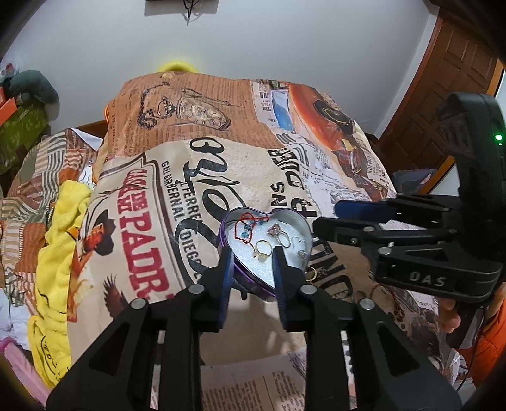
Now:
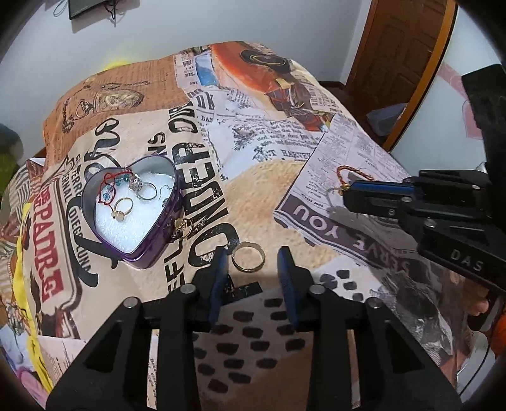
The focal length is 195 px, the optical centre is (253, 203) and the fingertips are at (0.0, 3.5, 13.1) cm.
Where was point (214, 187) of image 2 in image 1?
[325, 245]
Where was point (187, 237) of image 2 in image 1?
[312, 281]
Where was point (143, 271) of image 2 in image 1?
[272, 304]
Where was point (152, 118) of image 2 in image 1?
[257, 156]
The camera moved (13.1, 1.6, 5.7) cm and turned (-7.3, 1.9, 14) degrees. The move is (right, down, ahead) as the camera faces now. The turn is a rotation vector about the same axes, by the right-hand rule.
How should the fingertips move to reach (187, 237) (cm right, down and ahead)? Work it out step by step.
Match in image 1: (312, 281)
Lens distortion: too large to triangulate
Estimated depth ≈ 15.5 cm
Right of the camera ≈ -5.6 cm
Down from the camera ≈ 2.8 cm
From the fingertips = (right, down, depth) - fingertips = (-5.6, 2.8, 15.5) - (0.0, 3.5, 13.1) = (-5.6, -0.7, 2.4) cm
Between the fingers? no
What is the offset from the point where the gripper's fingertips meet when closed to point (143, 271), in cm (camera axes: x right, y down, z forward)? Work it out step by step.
Match in image 1: (272, 304)
Lens distortion: too large to triangulate
Estimated depth ≈ 14.1 cm
Right of the camera ≈ -9.5 cm
Down from the camera ≈ 5.9 cm
From the fingertips = (right, down, depth) - fingertips = (-9.5, 5.9, 14.1) - (0.0, 3.5, 13.1) = (-9.5, 2.4, 1.0) cm
Between the fingers? no
